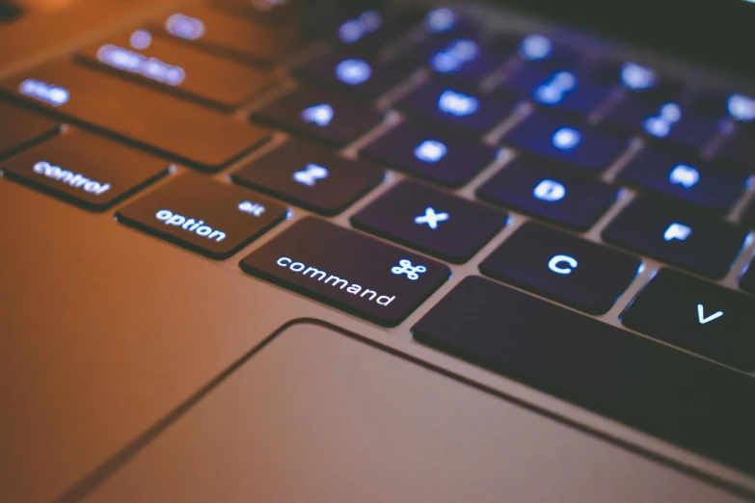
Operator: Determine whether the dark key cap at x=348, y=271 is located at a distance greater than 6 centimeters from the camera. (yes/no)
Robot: yes
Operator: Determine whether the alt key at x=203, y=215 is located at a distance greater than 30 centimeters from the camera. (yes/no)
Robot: no
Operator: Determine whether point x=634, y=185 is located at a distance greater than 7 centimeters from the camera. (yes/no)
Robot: yes
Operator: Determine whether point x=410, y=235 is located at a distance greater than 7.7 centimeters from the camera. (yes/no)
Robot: yes
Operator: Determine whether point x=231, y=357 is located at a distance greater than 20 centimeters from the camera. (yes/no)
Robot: no
